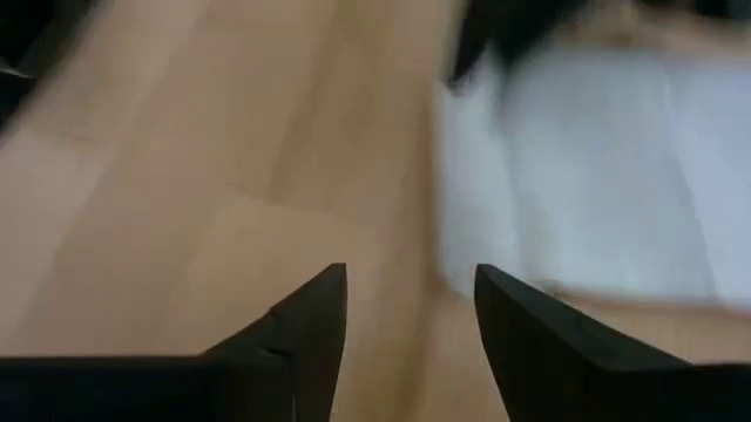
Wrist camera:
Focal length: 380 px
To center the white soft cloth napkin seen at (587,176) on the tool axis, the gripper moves 78 mm to the right and 14 mm up.
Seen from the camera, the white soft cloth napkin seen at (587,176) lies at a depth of 160 mm.
